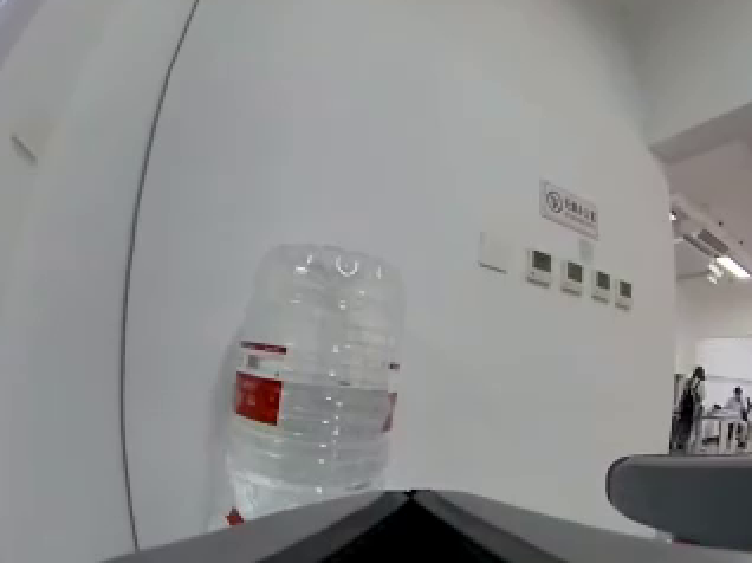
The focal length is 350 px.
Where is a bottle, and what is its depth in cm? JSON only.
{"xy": [315, 377], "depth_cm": 45.4}
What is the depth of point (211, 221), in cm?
62.0
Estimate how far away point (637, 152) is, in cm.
130.9
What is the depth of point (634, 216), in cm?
122.9
